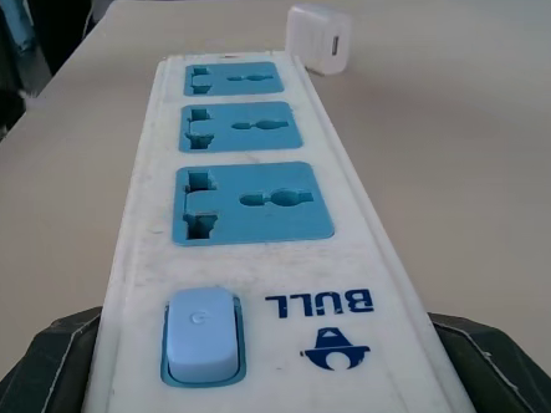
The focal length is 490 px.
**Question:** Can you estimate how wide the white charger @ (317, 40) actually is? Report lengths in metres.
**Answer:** 0.048 m

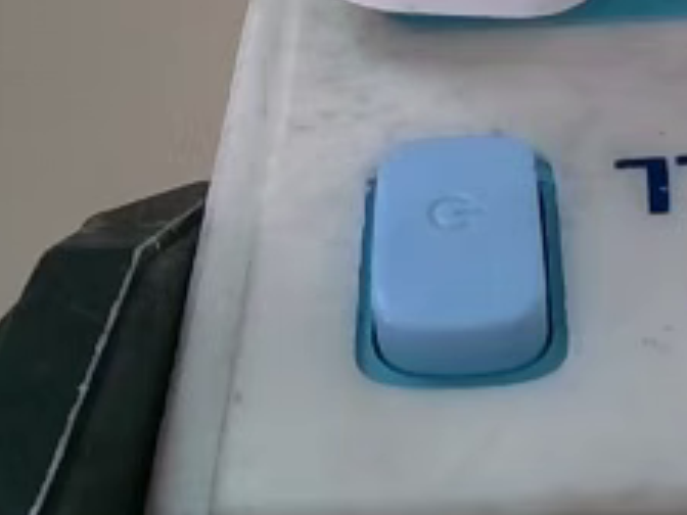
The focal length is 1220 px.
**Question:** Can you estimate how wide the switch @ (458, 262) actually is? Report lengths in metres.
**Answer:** 0.010 m

